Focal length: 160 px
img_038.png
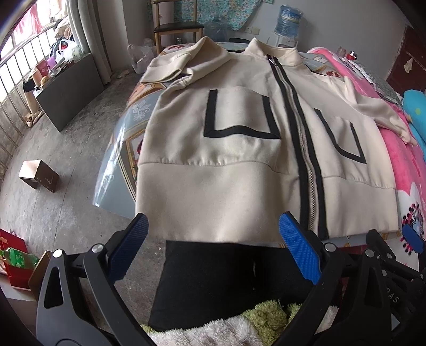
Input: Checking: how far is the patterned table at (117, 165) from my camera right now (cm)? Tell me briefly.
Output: I'd estimate 21.0 cm.
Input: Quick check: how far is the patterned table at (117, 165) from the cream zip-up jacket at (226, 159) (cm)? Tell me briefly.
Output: I'd say 15.8 cm.
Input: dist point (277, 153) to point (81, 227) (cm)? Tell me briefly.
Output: Looks like 88.6 cm.
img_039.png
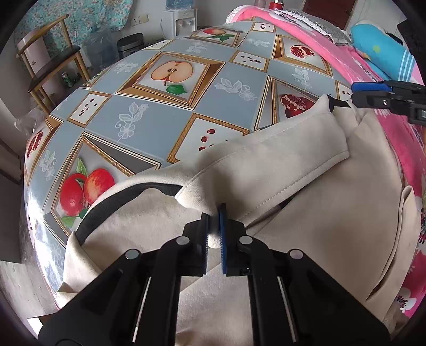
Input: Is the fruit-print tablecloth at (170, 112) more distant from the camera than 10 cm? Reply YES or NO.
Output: YES
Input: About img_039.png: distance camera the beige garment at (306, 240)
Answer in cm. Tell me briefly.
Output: Somewhere near 11.6 cm.
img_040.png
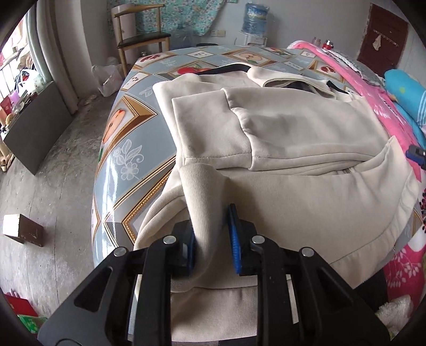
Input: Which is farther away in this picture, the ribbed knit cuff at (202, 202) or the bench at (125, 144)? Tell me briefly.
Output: The bench, it's more distant.
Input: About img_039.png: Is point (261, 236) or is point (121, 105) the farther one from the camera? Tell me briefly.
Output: Point (121, 105) is further.
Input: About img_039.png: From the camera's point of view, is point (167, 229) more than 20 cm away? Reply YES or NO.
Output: NO
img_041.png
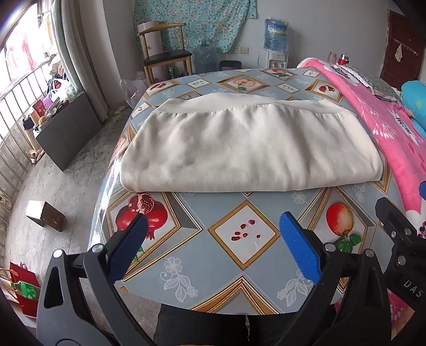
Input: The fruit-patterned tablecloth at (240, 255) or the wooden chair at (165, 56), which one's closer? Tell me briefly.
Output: Should be the fruit-patterned tablecloth.
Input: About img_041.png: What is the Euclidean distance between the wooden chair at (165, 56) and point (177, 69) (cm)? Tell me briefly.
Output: It's about 56.7 cm.
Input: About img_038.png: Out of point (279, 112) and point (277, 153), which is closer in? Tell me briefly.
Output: I'd say point (277, 153).
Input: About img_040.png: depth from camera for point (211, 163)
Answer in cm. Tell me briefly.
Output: About 14.0 cm.
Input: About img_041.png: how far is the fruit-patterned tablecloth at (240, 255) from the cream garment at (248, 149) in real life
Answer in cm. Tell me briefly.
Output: Around 14.9 cm, point to point.
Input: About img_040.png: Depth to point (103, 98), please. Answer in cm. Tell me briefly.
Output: 104.4 cm or so.
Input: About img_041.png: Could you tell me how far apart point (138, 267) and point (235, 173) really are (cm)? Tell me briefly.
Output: Just about 17.7 cm.
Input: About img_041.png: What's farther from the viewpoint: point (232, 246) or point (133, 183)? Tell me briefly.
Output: Point (133, 183), it's more distant.
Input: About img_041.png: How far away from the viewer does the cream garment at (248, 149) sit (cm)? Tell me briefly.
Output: The cream garment at (248, 149) sits about 23.9 cm away.
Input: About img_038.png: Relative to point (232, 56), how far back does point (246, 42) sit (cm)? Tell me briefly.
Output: That's about 93.3 cm.
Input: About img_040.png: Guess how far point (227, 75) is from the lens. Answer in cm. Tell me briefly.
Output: Somewhere near 27.2 cm.
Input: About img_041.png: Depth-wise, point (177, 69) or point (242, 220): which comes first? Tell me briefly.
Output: Point (242, 220).
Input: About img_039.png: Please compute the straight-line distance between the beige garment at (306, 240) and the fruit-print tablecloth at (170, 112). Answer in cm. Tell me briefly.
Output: Roughly 19.7 cm.
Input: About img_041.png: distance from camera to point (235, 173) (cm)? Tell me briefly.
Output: Maybe 20.9 cm.
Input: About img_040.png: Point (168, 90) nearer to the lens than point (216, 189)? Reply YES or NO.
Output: NO
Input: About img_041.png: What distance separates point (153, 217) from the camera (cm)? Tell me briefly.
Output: Somewhere near 20.9 cm.
